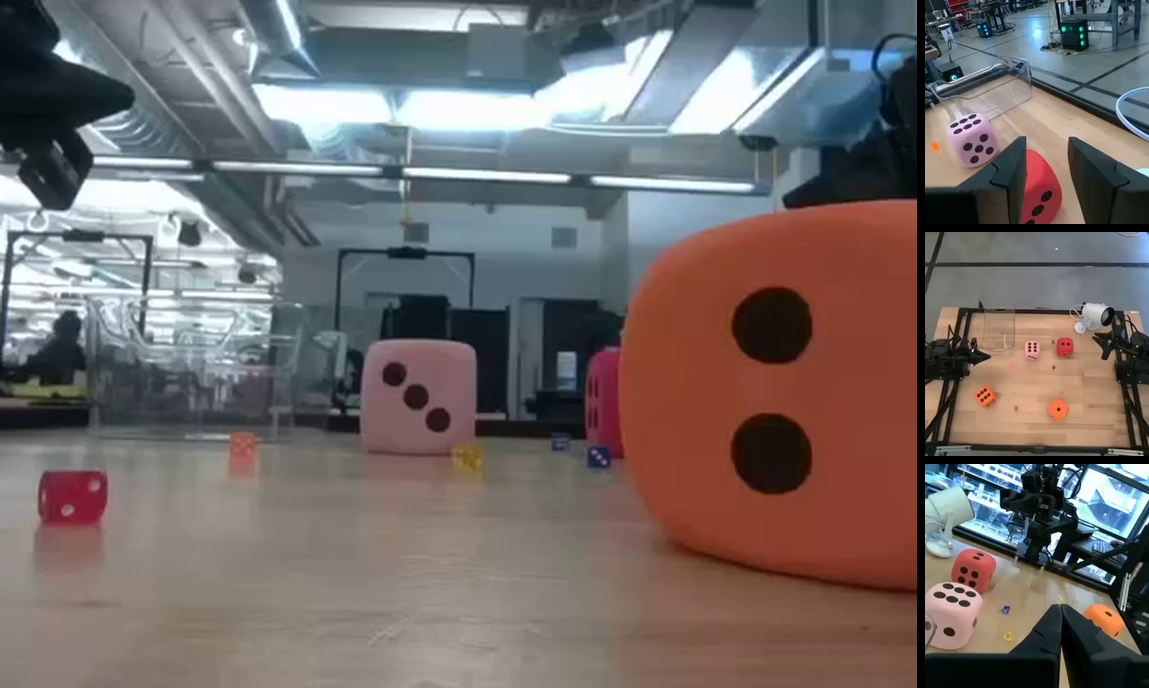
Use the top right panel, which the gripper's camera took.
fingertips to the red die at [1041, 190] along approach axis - 94mm
